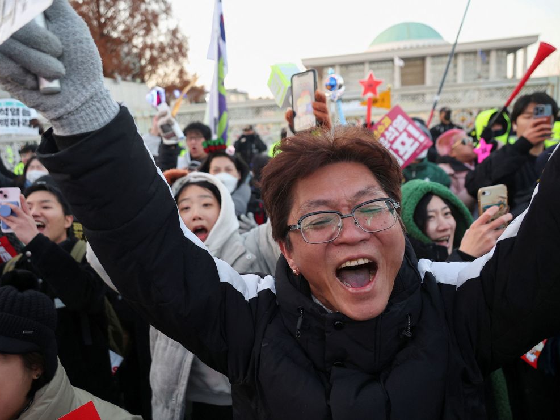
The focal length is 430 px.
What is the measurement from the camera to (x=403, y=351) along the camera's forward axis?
120 cm

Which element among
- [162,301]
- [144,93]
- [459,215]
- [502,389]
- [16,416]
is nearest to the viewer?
[162,301]

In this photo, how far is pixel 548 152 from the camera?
104 inches

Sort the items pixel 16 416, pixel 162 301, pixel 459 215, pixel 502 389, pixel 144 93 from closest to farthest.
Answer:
1. pixel 162 301
2. pixel 16 416
3. pixel 502 389
4. pixel 459 215
5. pixel 144 93

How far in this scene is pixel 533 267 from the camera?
1.06 metres

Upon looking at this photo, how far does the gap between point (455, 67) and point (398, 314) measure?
26723mm

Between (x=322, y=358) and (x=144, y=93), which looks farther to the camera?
(x=144, y=93)

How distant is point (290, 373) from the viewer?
1.20m

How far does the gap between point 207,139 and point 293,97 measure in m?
2.62

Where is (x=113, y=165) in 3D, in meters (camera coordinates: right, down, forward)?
(-0.40, -0.11, 1.04)

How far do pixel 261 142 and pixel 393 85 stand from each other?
17837 mm

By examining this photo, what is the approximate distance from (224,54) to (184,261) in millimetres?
3884

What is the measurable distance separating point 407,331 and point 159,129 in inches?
147

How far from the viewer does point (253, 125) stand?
14.3m

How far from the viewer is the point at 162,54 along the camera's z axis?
24876 mm

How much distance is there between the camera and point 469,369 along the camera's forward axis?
120 centimetres

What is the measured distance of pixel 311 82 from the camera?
238cm

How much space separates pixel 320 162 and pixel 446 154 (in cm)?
460

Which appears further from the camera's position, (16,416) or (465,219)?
(465,219)

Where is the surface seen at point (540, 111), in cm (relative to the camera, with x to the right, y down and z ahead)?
(189, -71, 316)

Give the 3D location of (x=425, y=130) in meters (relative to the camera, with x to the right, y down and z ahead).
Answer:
(1.48, -0.81, 4.42)

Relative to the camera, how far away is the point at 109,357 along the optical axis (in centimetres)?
245

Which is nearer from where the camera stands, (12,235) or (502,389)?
(502,389)
